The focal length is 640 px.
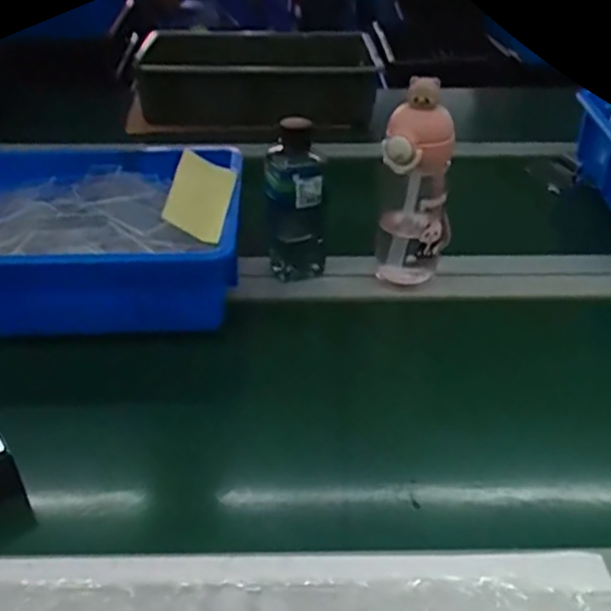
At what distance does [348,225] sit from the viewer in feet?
2.405

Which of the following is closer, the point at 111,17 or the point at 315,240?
the point at 315,240

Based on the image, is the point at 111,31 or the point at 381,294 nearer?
the point at 381,294

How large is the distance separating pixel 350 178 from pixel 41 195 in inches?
17.59

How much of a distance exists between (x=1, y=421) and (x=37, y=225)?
255mm

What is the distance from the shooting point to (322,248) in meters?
0.719

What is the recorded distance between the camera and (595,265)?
2.434 ft

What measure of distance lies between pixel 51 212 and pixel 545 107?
106.8cm

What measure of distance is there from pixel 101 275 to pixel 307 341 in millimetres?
271

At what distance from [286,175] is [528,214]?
0.612 metres

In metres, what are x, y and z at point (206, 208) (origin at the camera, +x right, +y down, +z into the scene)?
(-0.121, -0.119, 0.782)

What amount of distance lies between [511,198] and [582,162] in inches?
4.83

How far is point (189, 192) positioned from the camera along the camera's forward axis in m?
0.737

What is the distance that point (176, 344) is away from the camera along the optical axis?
0.679 m

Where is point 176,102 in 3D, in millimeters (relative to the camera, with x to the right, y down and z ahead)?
(-244, -385, 1214)

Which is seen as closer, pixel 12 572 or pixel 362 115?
pixel 12 572

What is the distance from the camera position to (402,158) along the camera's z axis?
1.993 feet

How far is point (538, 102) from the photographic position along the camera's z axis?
1.374 m

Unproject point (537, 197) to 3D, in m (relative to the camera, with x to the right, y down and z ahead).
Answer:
(0.394, -0.183, 1.088)

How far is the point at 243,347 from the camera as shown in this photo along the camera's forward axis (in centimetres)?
74.8

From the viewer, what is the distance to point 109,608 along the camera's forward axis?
0.390 metres

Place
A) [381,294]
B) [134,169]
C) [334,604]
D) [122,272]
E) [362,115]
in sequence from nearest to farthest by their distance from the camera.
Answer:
[334,604], [122,272], [381,294], [134,169], [362,115]

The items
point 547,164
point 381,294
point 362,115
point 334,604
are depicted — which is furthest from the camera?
point 362,115
